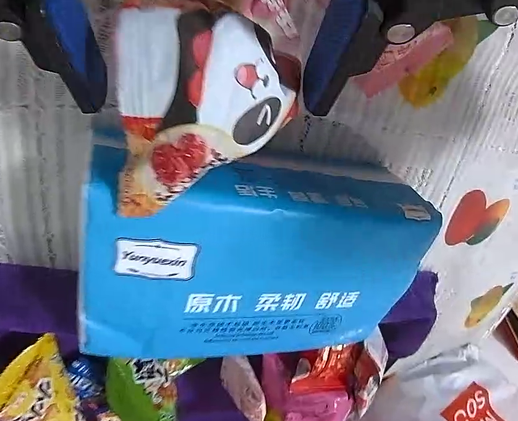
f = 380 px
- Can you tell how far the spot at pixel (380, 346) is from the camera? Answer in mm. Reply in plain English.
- About 283 mm from the camera.
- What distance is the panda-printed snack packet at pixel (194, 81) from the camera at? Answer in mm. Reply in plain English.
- Approximately 87 mm.
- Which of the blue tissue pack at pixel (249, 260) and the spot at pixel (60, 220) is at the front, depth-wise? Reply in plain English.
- That's the blue tissue pack at pixel (249, 260).
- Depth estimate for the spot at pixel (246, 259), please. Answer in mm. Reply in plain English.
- Close to 132 mm.
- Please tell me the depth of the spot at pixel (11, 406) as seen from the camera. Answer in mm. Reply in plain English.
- Approximately 158 mm.
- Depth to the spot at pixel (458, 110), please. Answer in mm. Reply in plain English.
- I'd say 205 mm.
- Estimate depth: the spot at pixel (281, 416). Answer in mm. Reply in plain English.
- 253 mm, roughly.
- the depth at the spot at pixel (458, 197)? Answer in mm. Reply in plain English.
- Approximately 251 mm.
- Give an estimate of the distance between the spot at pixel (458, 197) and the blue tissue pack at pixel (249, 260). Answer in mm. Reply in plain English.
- 192 mm
